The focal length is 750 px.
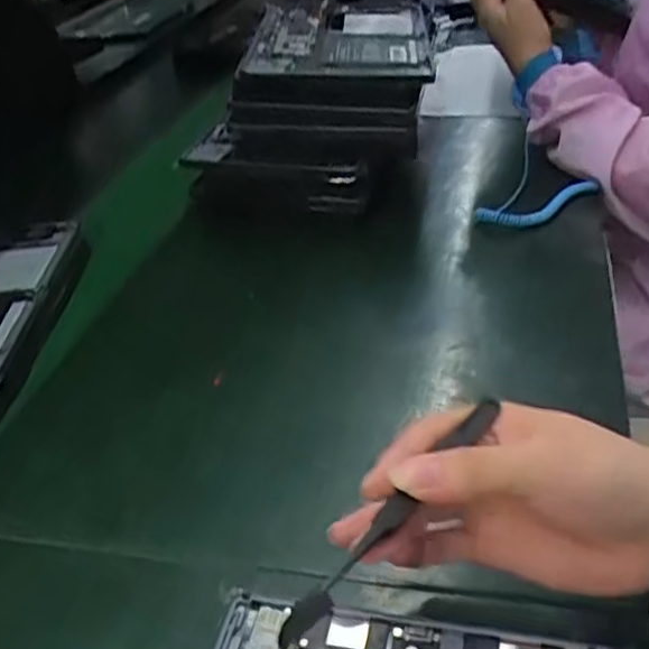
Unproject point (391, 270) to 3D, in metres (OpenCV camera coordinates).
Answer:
(0.055, -0.044, 0.610)

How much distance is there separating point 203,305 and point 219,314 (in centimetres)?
2.0

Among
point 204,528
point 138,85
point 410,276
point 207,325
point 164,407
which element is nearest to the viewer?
point 204,528

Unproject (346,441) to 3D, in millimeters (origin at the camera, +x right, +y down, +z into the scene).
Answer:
(14, 75, 479)

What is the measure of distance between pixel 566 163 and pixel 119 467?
1.747 ft

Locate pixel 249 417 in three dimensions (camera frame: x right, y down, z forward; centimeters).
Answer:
(-4.9, 6.0, 48.4)

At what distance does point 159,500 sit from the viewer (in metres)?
0.423

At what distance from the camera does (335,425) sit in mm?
494

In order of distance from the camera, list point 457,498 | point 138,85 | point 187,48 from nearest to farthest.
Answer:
point 457,498, point 187,48, point 138,85

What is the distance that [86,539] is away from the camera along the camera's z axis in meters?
0.402

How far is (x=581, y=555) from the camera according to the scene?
0.992 feet

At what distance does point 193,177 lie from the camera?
2.157ft

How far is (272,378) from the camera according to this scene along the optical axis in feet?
1.700

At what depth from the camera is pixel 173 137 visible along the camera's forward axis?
4.115ft

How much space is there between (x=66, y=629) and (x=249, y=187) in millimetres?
392

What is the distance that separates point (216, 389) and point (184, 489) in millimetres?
88

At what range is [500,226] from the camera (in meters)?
0.649

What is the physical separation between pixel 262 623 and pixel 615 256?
25.21 inches

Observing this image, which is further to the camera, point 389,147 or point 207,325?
point 389,147

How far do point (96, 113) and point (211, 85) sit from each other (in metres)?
0.340

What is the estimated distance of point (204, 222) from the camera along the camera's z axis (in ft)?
2.204

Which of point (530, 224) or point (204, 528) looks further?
point (530, 224)

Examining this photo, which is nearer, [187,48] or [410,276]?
[410,276]
